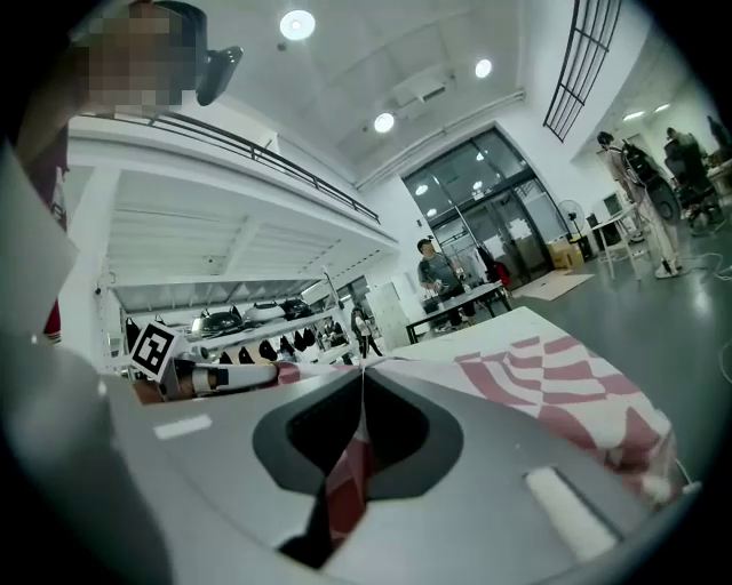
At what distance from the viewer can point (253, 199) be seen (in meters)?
1.39

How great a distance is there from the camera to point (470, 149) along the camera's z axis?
12.861 feet

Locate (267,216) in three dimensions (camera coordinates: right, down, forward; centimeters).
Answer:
(-111.9, -78.9, 172.5)

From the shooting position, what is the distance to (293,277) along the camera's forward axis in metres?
1.59

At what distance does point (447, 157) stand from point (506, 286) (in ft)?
13.59

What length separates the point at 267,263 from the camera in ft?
10.19

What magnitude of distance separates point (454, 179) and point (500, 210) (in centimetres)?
158.3

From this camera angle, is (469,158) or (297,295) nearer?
(297,295)

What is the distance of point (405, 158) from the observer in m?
4.31

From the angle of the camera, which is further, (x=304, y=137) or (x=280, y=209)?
(x=304, y=137)

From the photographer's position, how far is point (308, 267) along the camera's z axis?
163.38 inches

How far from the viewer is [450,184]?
14.302 feet

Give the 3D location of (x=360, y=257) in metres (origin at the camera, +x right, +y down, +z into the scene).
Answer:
(-0.154, -0.845, 5.048)

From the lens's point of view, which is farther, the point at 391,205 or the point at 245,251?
the point at 391,205

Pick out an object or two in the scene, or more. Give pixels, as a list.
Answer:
- cloth (550, 376)

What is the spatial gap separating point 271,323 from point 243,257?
6.643 ft

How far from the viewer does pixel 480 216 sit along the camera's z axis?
400.3 cm

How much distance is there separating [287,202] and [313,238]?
1.32 m
